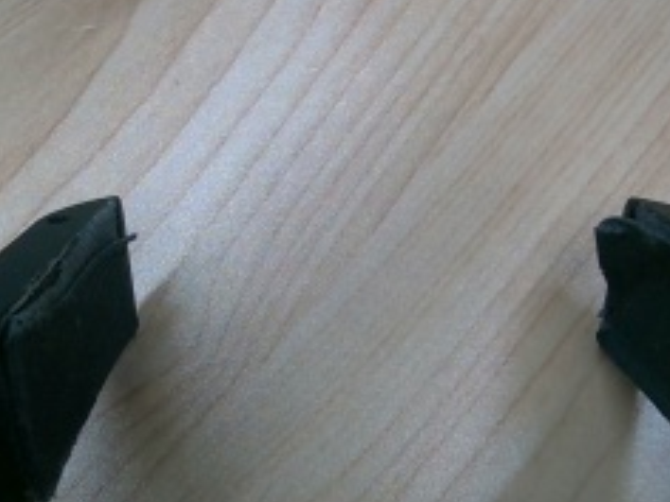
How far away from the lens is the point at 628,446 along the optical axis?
0.094m

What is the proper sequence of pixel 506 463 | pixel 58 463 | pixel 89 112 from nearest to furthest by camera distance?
pixel 58 463 < pixel 506 463 < pixel 89 112

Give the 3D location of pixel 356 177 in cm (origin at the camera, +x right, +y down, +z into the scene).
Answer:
(0.4, -1.4, 11.3)

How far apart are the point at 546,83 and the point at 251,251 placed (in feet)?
0.221

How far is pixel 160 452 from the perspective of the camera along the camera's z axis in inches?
3.67

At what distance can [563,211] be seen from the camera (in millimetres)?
111

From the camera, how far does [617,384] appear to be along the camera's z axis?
0.098 m

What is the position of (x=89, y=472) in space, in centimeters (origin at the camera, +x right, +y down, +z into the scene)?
(-3.7, 3.3, 9.2)

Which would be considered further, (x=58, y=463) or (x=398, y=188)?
(x=398, y=188)

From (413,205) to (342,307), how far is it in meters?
0.023

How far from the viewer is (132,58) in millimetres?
124

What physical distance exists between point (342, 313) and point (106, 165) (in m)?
0.052

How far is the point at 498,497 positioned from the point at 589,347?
0.029m

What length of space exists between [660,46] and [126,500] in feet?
0.429

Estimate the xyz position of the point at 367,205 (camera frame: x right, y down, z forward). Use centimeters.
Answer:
(0.6, -0.8, 11.1)

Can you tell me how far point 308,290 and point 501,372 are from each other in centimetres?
3.4

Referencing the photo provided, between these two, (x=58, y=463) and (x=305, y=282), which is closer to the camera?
(x=58, y=463)

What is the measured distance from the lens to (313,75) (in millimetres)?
123

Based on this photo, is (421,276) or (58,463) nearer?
(58,463)

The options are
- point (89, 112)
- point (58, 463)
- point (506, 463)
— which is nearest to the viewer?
point (58, 463)

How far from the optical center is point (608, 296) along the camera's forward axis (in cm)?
9.5

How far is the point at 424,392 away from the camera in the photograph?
9.7 centimetres

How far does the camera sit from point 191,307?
103 mm
